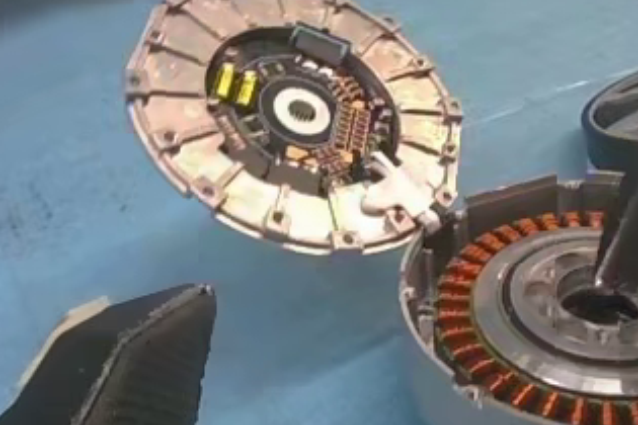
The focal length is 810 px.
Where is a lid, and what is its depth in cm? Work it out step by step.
Location: (286, 108)
Edges: (141, 41), (455, 192)
Apparent size = √((455 - 141)² + (192 - 41)²) = 348 px
Real size ≈ 9.2 cm
Depth = focal length · real size / apparent size = 810 · 9.2 / 348 = 21.4 cm
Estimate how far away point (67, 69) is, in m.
0.395
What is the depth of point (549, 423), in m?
0.155
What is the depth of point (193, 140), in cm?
20.1
